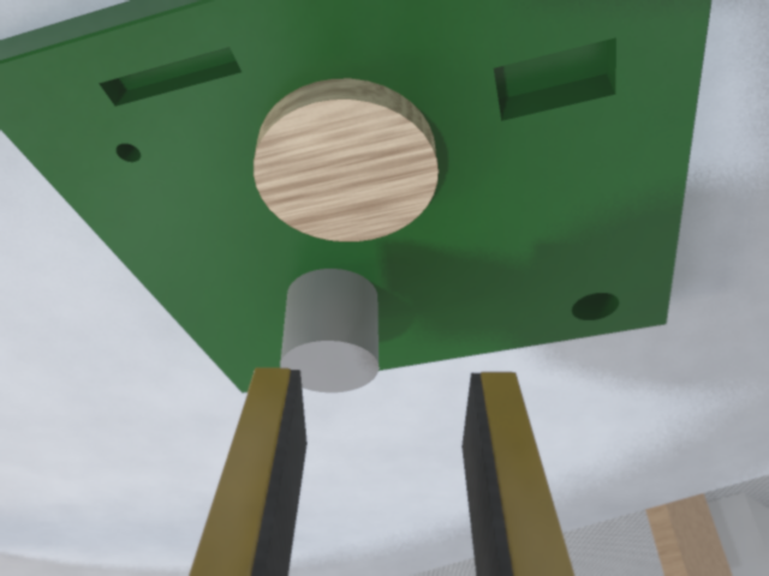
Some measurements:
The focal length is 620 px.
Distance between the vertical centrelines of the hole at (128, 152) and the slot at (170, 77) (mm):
22
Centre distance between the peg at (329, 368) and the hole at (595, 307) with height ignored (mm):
75
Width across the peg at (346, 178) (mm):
38
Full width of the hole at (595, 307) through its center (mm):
13
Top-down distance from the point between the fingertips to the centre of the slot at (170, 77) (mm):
53
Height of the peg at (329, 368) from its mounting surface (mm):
23
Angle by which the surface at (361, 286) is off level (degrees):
90
